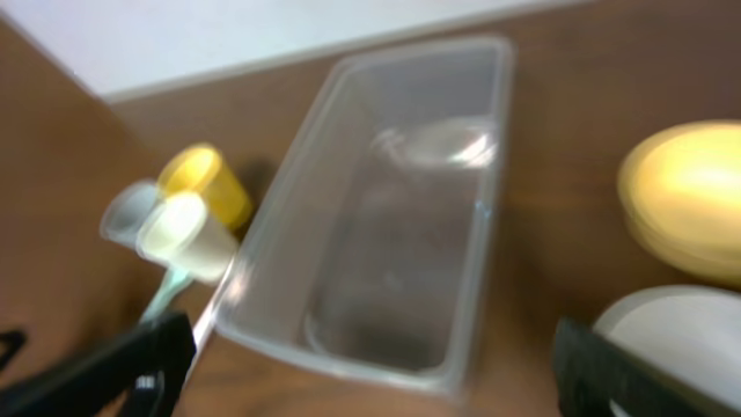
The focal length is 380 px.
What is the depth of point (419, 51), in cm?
39.3
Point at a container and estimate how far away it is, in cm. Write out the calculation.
Location: (349, 300)
Edges: (276, 179), (494, 222)
Size in the image = sqrt((494 - 276)**2 + (222 - 179)**2) = 222 px
Actual size ~ 20.2 cm
Distance from the camera = focal length * actual size / size in the image = 380 * 20.2 / 222 = 34.6 cm
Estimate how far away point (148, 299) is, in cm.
45.8
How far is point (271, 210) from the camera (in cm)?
32.6
